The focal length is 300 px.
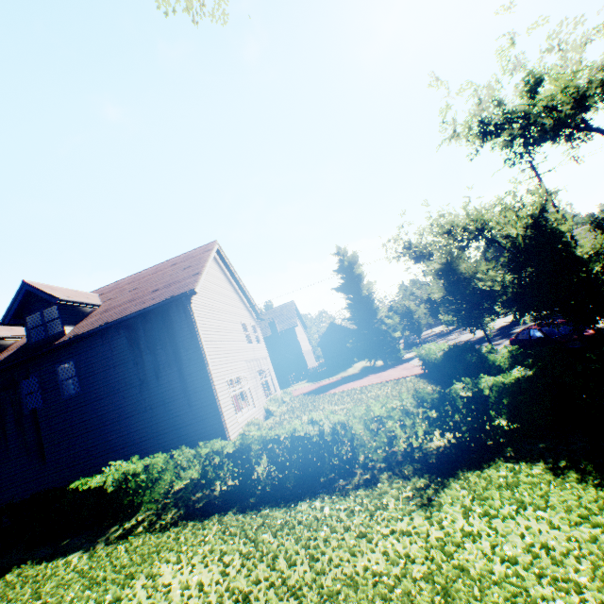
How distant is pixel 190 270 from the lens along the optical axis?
52.3 feet

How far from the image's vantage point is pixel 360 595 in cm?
403

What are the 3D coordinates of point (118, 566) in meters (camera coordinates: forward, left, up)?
(6.43, 3.91, -5.64)

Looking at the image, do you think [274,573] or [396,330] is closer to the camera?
[274,573]

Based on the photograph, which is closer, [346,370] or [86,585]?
[86,585]

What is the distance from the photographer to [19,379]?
14305 millimetres

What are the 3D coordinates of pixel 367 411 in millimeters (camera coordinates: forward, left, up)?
(8180, -1777, -2952)

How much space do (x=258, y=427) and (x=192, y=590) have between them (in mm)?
8824

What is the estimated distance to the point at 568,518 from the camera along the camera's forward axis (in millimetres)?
4527

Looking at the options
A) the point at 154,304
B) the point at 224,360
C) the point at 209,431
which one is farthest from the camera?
the point at 224,360

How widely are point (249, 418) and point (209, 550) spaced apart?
923 centimetres

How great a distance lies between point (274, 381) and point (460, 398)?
50.6 feet

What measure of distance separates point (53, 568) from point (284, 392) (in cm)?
1551

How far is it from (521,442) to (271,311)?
132 ft

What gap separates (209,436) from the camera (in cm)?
1264

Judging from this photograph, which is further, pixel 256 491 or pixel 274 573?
pixel 256 491

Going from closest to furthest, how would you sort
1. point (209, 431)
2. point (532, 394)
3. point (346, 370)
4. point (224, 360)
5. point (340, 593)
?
point (340, 593) < point (532, 394) < point (209, 431) < point (224, 360) < point (346, 370)

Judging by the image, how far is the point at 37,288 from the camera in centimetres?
1436

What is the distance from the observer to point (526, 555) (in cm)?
413

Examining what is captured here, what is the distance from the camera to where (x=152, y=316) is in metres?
13.7

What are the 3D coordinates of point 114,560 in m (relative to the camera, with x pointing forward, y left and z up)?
(6.69, 4.15, -5.72)

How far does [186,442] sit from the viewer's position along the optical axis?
12.8 meters

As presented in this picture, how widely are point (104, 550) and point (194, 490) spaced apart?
2374 millimetres
